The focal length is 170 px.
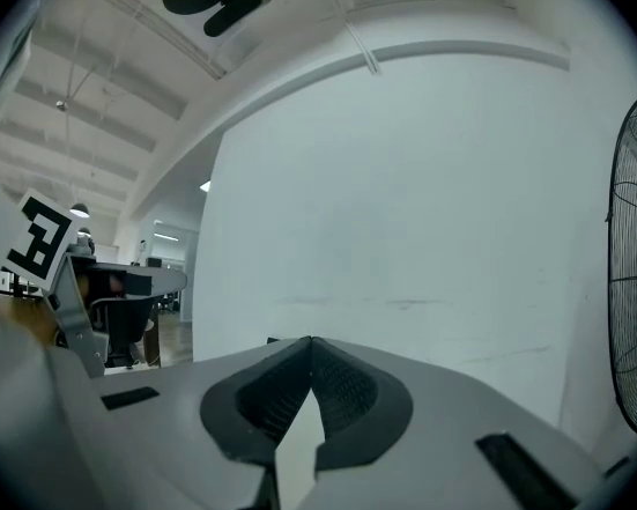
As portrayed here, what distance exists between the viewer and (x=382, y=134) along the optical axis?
502mm

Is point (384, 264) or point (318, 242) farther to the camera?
point (318, 242)

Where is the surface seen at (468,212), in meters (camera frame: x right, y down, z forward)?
(0.391, -0.110, 0.367)

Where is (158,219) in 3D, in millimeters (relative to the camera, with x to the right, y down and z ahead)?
(-3608, -811, 3061)

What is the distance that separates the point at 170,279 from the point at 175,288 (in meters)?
0.015

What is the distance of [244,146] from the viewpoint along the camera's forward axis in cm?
82.7

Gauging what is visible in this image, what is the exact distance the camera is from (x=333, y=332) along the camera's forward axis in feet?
1.527

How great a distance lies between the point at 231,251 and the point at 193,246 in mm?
3821

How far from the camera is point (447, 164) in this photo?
40.3cm

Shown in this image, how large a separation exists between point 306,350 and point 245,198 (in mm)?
768

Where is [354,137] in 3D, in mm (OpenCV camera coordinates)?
(129, -419, 545)

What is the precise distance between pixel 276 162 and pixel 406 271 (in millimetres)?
649

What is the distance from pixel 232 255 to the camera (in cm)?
69.6

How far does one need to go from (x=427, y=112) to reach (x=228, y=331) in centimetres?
111.3

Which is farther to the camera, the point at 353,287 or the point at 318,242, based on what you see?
the point at 318,242

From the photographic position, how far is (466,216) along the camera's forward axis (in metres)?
0.369

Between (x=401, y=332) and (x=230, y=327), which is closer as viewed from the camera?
(x=401, y=332)

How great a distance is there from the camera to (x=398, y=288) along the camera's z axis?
16.45 inches

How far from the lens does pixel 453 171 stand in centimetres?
39.4

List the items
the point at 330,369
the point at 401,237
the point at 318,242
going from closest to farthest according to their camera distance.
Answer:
1. the point at 330,369
2. the point at 401,237
3. the point at 318,242

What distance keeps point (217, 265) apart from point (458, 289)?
88.3 centimetres

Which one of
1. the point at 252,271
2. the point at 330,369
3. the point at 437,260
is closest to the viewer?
the point at 330,369

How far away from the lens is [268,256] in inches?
24.00
